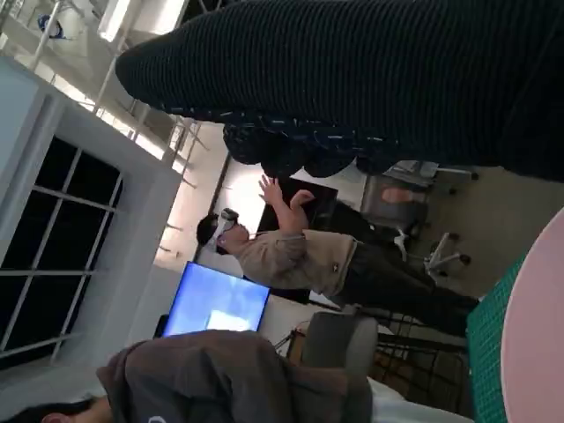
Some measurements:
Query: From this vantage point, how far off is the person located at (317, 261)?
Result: About 159 centimetres.
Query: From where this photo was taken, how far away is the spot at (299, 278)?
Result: Estimated at 161 centimetres.
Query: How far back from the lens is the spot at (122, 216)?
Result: 340 centimetres or so.
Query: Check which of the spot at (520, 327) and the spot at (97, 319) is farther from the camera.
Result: the spot at (97, 319)
